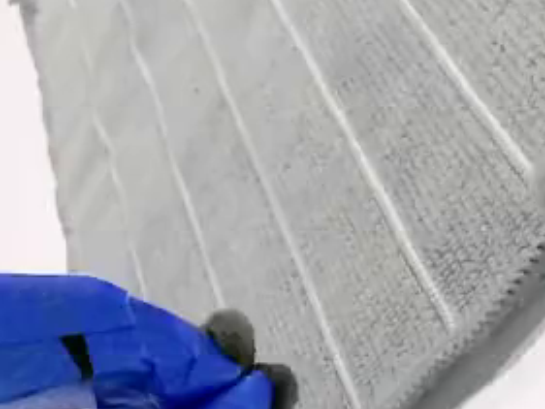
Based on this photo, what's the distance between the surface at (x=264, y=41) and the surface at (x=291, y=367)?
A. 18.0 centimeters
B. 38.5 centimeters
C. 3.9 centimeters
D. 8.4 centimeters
D
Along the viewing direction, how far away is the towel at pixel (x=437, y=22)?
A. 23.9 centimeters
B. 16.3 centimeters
B
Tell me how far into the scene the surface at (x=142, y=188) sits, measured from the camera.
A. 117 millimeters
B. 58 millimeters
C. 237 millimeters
C
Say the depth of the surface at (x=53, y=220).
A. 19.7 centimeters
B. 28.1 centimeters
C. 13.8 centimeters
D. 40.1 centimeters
B
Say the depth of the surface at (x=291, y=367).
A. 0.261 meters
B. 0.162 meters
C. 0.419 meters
B
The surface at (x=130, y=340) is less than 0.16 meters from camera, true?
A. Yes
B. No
A
